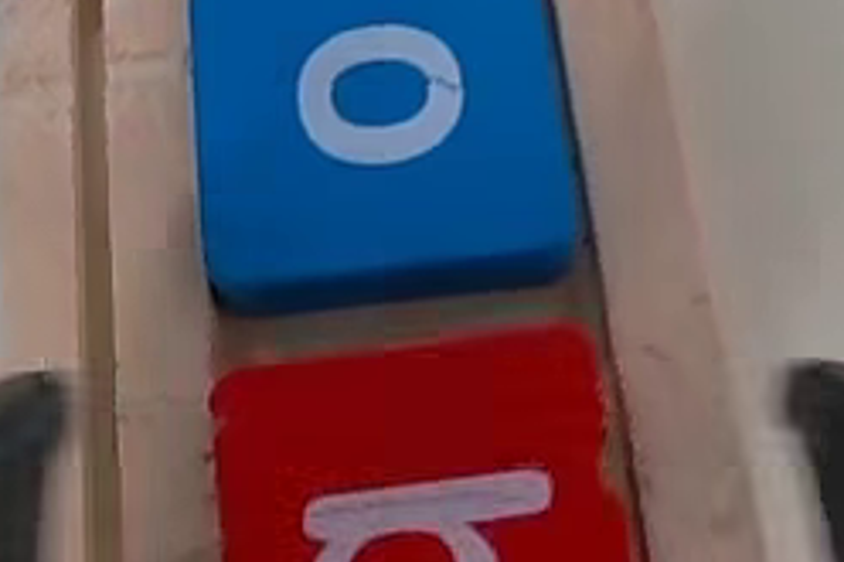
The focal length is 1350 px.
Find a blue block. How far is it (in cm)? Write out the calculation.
Pixel: (379, 90)
Edges: (198, 143), (563, 101)
Apparent size = sqrt((563 - 198)**2 + (143 - 101)**2) = 367 px
Physical size ~ 3.2 cm
Distance = focal length * physical size / apparent size = 1350 * 3.2 / 367 = 11.8 cm
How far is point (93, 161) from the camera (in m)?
0.124
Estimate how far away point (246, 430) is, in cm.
10.7
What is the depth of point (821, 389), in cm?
9.5
